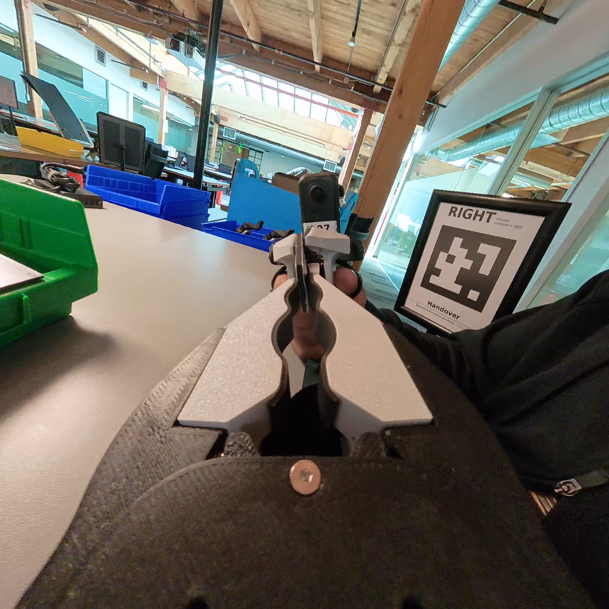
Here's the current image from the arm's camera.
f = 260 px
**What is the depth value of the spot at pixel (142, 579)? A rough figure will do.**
4 cm.

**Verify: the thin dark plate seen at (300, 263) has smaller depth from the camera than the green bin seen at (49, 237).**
Yes.

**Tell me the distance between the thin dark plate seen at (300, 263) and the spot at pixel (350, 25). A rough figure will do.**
545 cm.

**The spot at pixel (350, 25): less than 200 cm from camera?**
No.

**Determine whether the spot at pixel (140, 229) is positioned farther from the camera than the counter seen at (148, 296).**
Yes.

